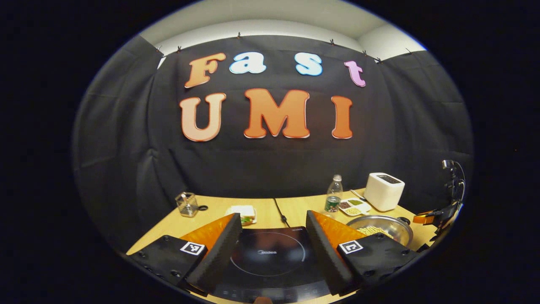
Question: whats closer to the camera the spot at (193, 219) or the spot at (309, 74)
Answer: spot at (193, 219)

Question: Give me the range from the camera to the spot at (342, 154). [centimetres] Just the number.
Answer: 80.1

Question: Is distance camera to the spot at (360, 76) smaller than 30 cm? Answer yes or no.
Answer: no

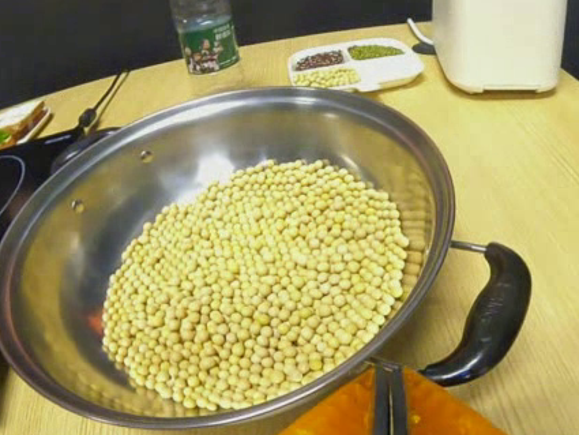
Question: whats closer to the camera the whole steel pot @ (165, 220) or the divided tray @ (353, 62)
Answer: whole steel pot

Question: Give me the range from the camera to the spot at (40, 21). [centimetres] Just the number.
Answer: 69.0

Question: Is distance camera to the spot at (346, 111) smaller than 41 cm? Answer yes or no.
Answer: yes

